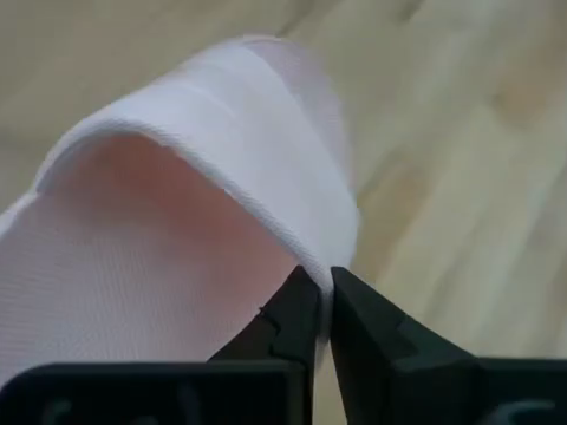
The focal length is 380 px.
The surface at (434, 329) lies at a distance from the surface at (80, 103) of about 26 centimetres.
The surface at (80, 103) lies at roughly 20 centimetres from the camera.
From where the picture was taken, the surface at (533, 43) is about 33 centimetres away.
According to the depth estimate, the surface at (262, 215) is 10 centimetres from the camera.
